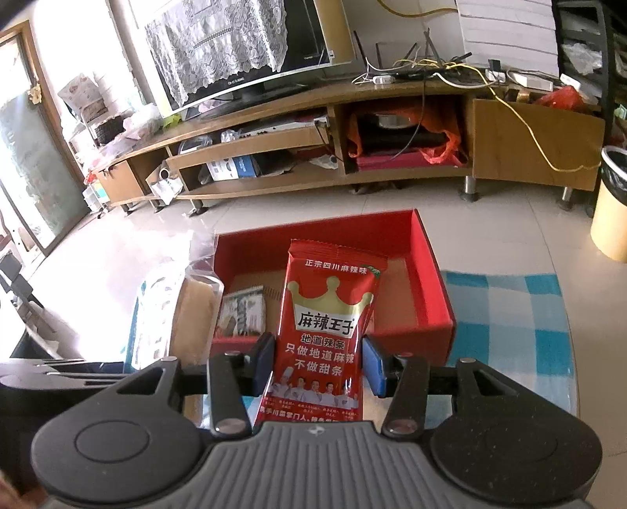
If you measured from the camera, would the spot at (x=414, y=292) or the red packet seen at (x=323, y=333) be closer? the red packet seen at (x=323, y=333)
Does the spot at (x=150, y=64) or the spot at (x=88, y=250) sit farther from the camera? the spot at (x=88, y=250)
which of the spot at (x=329, y=208) and the spot at (x=190, y=224) does the camera see from farther away the spot at (x=190, y=224)
What's the as-the-crow-flies distance from the spot at (x=190, y=224) to the red packet seen at (x=323, y=333)? approx. 121.5 cm
how far away is the spot at (x=414, y=292) from the spot at (x=545, y=144) approx. 64.9 cm
So how far away from us is the spot at (x=545, y=144) in this picture? approx. 54.1 cm
Say how far the spot at (x=329, y=208) is from the spot at (x=88, y=250). approx. 156.9 cm
Can you measure the spot at (x=316, y=180) to the spot at (x=150, y=64)? approx. 96.6 cm
